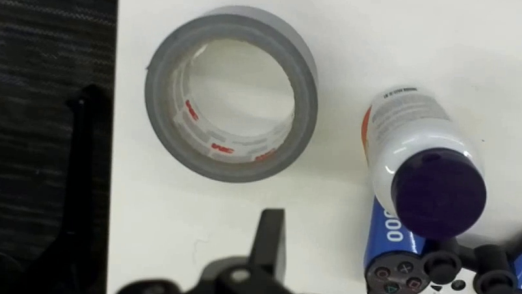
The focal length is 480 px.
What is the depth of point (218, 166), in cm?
30.0
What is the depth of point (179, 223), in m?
0.370
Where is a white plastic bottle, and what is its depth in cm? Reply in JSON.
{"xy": [425, 173], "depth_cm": 23.6}
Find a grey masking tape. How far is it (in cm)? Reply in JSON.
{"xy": [232, 158], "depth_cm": 30.7}
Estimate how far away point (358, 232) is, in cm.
37.5
